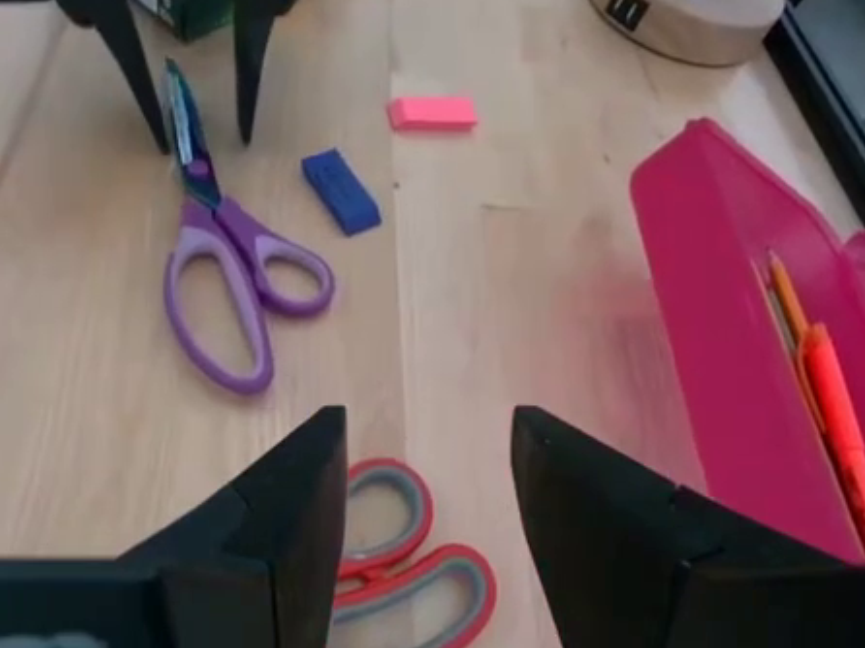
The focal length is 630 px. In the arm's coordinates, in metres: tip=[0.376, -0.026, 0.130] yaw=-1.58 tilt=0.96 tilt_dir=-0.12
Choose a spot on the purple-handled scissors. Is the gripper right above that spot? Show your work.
Purple-handled scissors: pixel (224, 233)
Going straight down, the gripper lands at: (333, 590)
Error right in the picture ≈ -0.057 m
Error up in the picture ≈ 0.149 m
Picture right, in the arm's axes = (cos(yaw), sin(yaw)) = (cos(-1.58), sin(-1.58)) = (-0.009, -1.000)
Picture up, in the arm's axes = (-sin(yaw), cos(yaw)) = (1.000, -0.009)
Move = error right × picture right + error up × picture up = -0.057 × (-0.009, -1.000) + 0.149 × (1.000, -0.009) = (0.150, 0.056) m
Target = tip + move = (0.376, -0.026) + (0.150, 0.056) = (0.526, 0.030) m
Length of the move = √(0.150² + 0.056²) = 0.160 m
Lined up (within 0.02 m)? 0.160 ≥ 0.02, so no
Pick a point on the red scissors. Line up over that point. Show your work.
Red scissors: pixel (367, 563)
Going straight down, the gripper lands at: (333, 590)
Error right in the picture ≈ 0.011 m
Error up in the picture ≈ 0.008 m
Picture right, in the arm's axes = (cos(yaw), sin(yaw)) = (cos(-1.58), sin(-1.58)) = (-0.009, -1.000)
Picture up, in the arm's axes = (-sin(yaw), cos(yaw)) = (1.000, -0.009)
Move = error right × picture right + error up × picture up = 0.011 × (-0.009, -1.000) + 0.008 × (1.000, -0.009) = (0.008, -0.011) m
Target = tip + move = (0.376, -0.026) + (0.008, -0.011) = (0.384, -0.037) m
Length of the move = √(0.008² + (-0.011)²) = 0.014 m
Lined up to begin with (within 0.02 m)? 0.014 < 0.02, so yes
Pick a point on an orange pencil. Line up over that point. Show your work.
Orange pencil: pixel (844, 443)
Going straight down, the gripper lands at: (333, 590)
Error right in the picture ≈ 0.219 m
Error up in the picture ≈ 0.064 m
Picture right, in the arm's axes = (cos(yaw), sin(yaw)) = (cos(-1.58), sin(-1.58)) = (-0.009, -1.000)
Picture up, in the arm's axes = (-sin(yaw), cos(yaw)) = (1.000, -0.009)
Move = error right × picture right + error up × picture up = 0.219 × (-0.009, -1.000) + 0.064 × (1.000, -0.009) = (0.062, -0.220) m
Target = tip + move = (0.376, -0.026) + (0.062, -0.220) = (0.438, -0.246) m
Length of the move = √(0.062² + (-0.220)²) = 0.229 m
Lined up to begin with (within 0.02 m)? 0.229 ≥ 0.02, so no
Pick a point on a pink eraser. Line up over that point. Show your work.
Pink eraser: pixel (417, 113)
Going straight down, the gripper lands at: (333, 590)
Error right in the picture ≈ 0.038 m
Error up in the picture ≈ 0.253 m
Picture right, in the arm's axes = (cos(yaw), sin(yaw)) = (cos(-1.58), sin(-1.58)) = (-0.009, -1.000)
Picture up, in the arm's axes = (-sin(yaw), cos(yaw)) = (1.000, -0.009)
Move = error right × picture right + error up × picture up = 0.038 × (-0.009, -1.000) + 0.253 × (1.000, -0.009) = (0.253, -0.040) m
Target = tip + move = (0.376, -0.026) + (0.253, -0.040) = (0.629, -0.066) m
Length of the move = √(0.253² + (-0.040)²) = 0.256 m
Lined up to begin with (within 0.02 m)? 0.256 ≥ 0.02, so no
